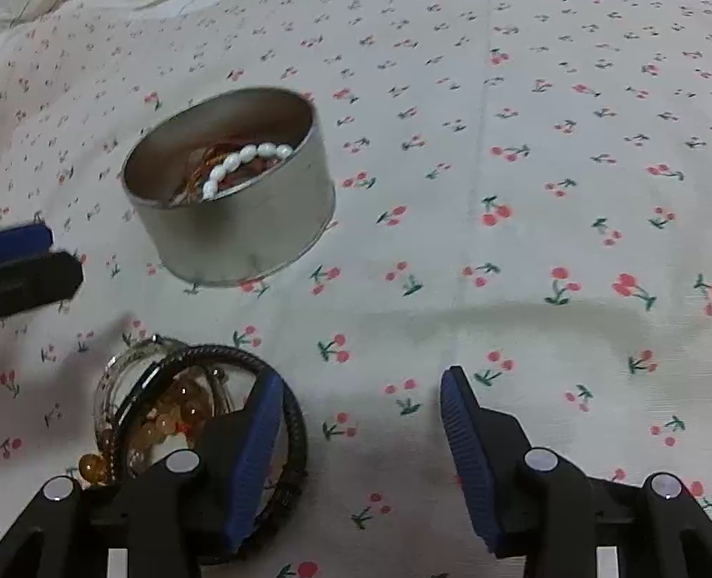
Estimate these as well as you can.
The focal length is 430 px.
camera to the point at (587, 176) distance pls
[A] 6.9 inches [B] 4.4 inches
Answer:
[A]
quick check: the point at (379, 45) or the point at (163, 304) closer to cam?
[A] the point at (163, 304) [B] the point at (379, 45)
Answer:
[A]
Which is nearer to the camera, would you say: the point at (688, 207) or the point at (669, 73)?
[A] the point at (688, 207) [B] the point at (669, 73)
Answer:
[A]
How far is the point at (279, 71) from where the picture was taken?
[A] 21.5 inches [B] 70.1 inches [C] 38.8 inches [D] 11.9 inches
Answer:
[D]
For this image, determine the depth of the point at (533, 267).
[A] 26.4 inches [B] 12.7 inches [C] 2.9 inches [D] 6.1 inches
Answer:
[D]
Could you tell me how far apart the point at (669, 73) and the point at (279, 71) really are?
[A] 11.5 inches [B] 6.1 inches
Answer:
[A]
